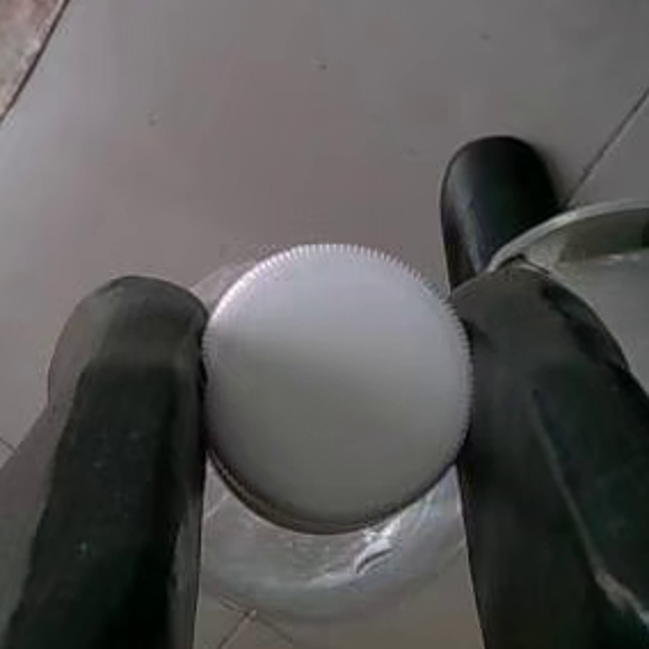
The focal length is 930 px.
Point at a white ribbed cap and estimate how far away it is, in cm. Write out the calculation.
Location: (334, 355)
Edge pixels: (332, 245), (343, 528)
Size in pixels = sqrt((343 - 332)^2 + (528 - 245)^2) = 283 px
Actual size: about 2.6 cm
Depth = focal length * actual size / size in pixels = 930 * 2.6 / 283 = 8.5 cm
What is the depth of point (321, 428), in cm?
8.5
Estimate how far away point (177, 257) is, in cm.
62.0
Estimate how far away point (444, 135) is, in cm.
57.8
